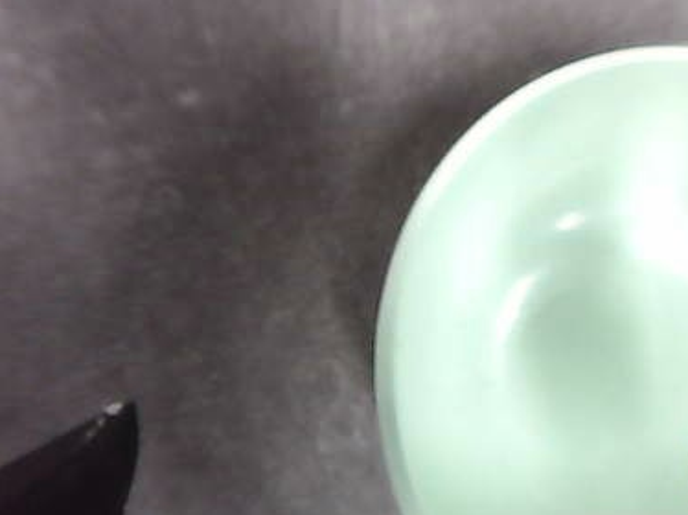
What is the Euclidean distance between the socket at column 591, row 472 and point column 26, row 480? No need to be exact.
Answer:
no socket in this image
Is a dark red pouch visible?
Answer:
nope
